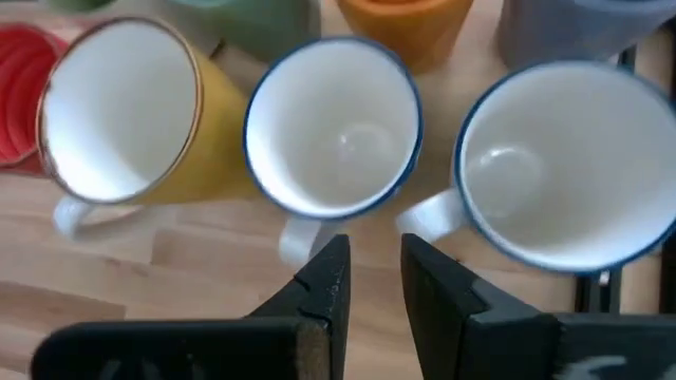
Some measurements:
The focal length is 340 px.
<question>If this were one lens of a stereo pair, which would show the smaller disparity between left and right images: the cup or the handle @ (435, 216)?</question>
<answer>the cup</answer>
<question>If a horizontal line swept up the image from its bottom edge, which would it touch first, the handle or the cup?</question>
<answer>the handle</answer>
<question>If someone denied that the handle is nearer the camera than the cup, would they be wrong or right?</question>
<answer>wrong</answer>
